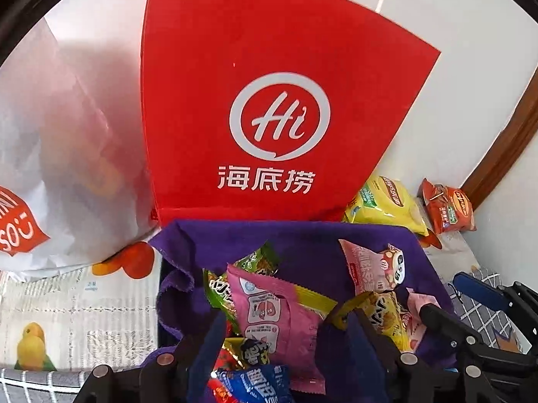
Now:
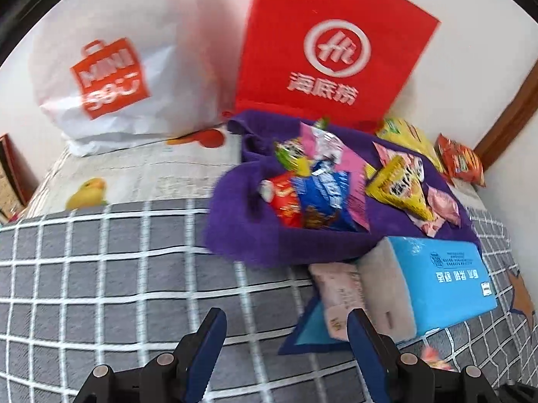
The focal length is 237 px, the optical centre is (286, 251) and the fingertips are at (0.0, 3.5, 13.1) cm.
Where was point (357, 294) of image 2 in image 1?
out of view
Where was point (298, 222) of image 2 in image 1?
out of view
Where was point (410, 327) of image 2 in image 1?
out of view
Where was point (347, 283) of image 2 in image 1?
out of view
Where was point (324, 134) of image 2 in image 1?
[257, 289]
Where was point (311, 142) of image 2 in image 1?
[241, 299]
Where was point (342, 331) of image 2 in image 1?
out of view
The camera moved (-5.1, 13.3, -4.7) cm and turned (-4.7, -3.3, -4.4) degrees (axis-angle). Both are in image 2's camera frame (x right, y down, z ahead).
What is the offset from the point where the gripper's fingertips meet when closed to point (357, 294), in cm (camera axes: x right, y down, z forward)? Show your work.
Match in image 1: out of view, so can't triangulate
Depth ≈ 19.2 cm
Right of the camera ≈ 6.0 cm
Down from the camera ≈ 3.6 cm
Offset = (right, down, depth) - fingertips = (6.0, 3.6, 19.2) - (0.0, 3.5, 13.1) = (6.0, 0.1, 6.1) cm
Between the fingers? no
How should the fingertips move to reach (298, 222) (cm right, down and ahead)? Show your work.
Match in image 1: out of view, so can't triangulate
Depth ≈ 21.5 cm
Right of the camera = (x - centre x) · depth / focal length = (298 - 286) · 21.5 / 237 = 1.1 cm
Down from the camera = (y - centre y) · depth / focal length = (222 - 251) · 21.5 / 237 = -2.6 cm
Offset = (right, down, depth) - fingertips = (1.1, -2.6, 21.5) - (0.0, 3.5, 13.1) = (1.1, -6.1, 8.4) cm
Between the fingers? no
